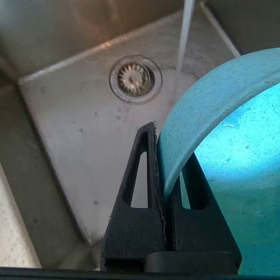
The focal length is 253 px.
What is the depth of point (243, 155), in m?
0.156
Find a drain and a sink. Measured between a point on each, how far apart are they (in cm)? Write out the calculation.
Drain: pixel (135, 78), depth ≈ 58.5 cm
Sink: pixel (85, 117), depth ≈ 55.3 cm
Gap in the image plane ≈ 14.2 cm
Depth gap = 58.5 − 55.3 = 3.2 cm
Total distance = √(gap in the image plane² + depth gap²) = √(14.2² + 3.2²) = 14.6 cm
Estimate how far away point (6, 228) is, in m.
0.271
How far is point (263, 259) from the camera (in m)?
0.136
